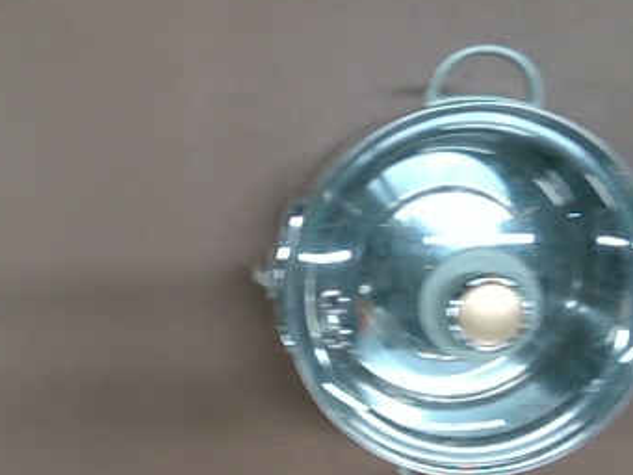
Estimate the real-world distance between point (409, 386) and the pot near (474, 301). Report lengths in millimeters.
The distance is about 127 mm.
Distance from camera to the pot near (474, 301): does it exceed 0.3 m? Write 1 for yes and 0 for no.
1
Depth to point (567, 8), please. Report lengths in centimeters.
Point (567, 8) sits about 56.3 cm away.
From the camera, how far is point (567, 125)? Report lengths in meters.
0.443 m from the camera.
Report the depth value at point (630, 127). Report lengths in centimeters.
It's about 56.8 cm away.
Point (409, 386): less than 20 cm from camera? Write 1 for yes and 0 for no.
0
